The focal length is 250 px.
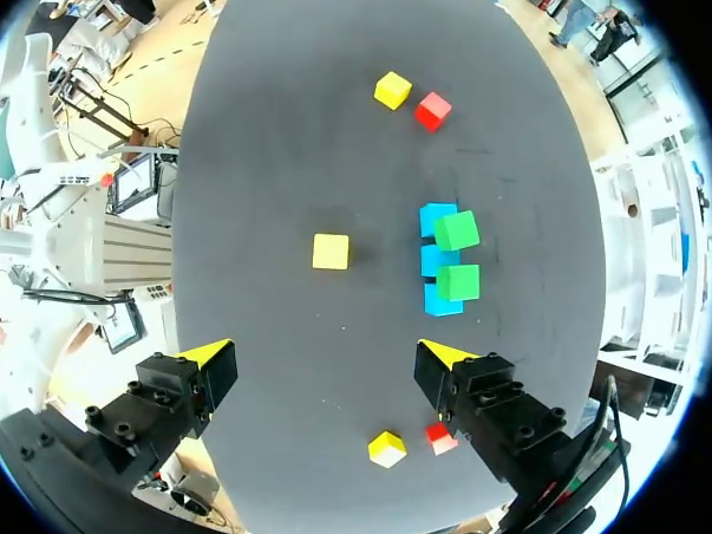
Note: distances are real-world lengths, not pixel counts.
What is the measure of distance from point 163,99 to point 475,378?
71.65 inches

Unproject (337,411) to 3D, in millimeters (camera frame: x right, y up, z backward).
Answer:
(-18, -163, -246)

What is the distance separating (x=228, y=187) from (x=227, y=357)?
0.211 metres

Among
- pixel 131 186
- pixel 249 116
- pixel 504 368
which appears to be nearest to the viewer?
pixel 504 368

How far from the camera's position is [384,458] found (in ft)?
0.716

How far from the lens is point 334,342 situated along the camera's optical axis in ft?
0.806

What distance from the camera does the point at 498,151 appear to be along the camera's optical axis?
25.9cm

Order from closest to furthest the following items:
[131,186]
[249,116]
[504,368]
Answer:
[504,368] < [249,116] < [131,186]

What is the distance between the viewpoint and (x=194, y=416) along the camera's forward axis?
0.191ft

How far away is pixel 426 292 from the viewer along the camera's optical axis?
0.246 meters

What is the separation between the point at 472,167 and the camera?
10.08 inches

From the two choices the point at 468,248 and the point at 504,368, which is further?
the point at 468,248

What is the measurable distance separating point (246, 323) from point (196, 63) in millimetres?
1747

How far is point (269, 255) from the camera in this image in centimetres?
24.2

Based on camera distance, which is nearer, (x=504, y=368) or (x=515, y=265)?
(x=504, y=368)

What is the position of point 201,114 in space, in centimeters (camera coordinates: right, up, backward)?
(-19.9, 20.1, -23.5)

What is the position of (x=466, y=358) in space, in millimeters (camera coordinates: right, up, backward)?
(41, -33, -81)

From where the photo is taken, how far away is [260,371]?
0.792 ft

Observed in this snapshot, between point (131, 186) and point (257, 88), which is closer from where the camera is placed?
point (257, 88)

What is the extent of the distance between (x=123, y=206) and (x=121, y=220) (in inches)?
19.42

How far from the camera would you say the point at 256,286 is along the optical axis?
9.50 inches

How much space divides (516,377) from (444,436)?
12.5cm

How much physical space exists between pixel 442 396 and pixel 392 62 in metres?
0.366
